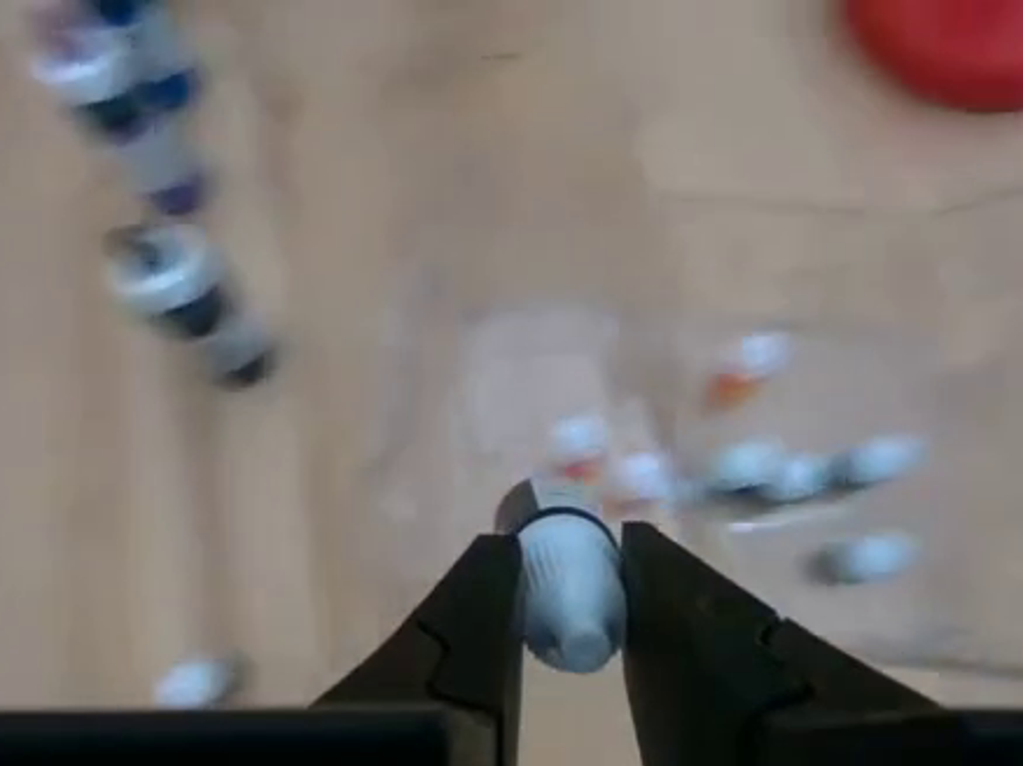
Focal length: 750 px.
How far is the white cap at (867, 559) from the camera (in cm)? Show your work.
True size ≈ 4.5 cm
Edge pixels: (821, 571), (918, 546)
Size in the image = sqrt((918 - 821)^2 + (571 - 546)^2) = 100 px
Distance = focal length * true size / size in the image = 750 * 4.5 / 100 = 33.8 cm
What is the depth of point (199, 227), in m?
0.396
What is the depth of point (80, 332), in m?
0.380
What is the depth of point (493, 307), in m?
0.374
